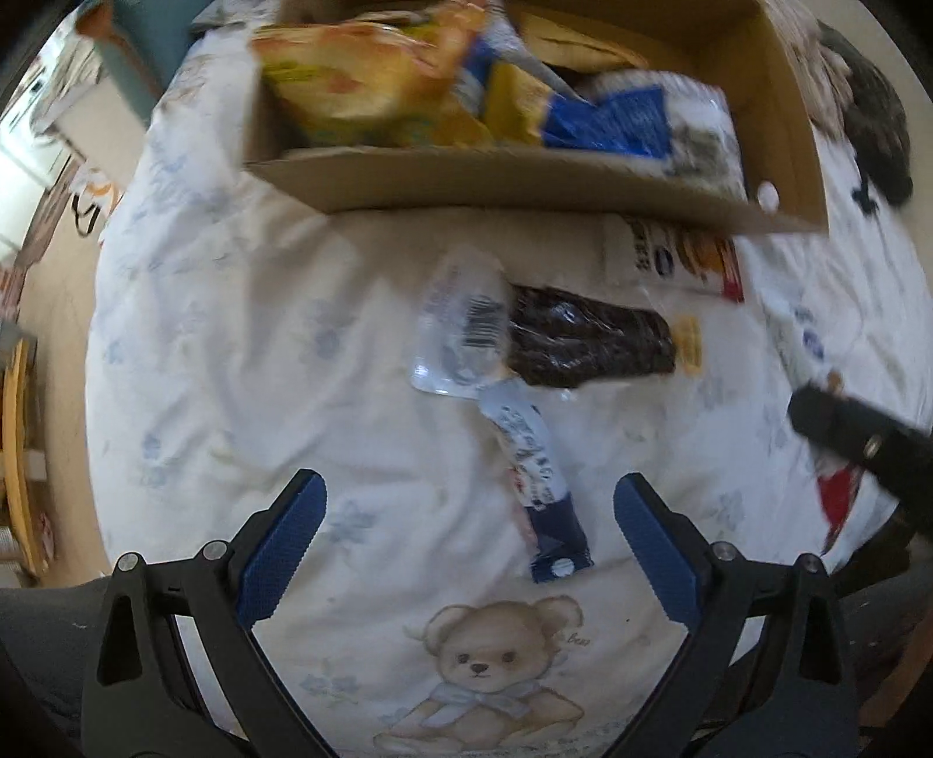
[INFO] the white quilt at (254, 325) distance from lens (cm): 16
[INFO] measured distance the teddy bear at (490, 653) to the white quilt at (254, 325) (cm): 19
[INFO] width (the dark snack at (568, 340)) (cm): 4
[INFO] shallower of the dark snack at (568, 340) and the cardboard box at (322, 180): cardboard box
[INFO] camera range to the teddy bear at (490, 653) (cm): 13
